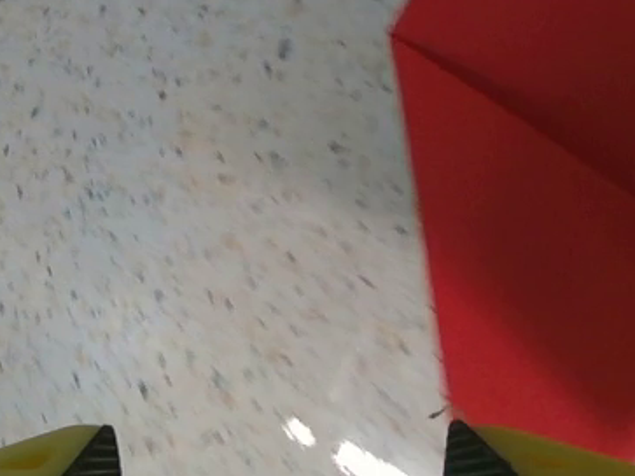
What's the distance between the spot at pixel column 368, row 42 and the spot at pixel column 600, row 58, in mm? 52 millimetres
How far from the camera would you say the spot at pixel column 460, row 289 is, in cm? 15.5 centimetres
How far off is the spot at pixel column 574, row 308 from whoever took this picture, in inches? 5.7 inches
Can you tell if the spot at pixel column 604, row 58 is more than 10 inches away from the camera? no
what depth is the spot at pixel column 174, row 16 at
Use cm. 19.0 centimetres
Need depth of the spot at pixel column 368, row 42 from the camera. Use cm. 16.3 centimetres
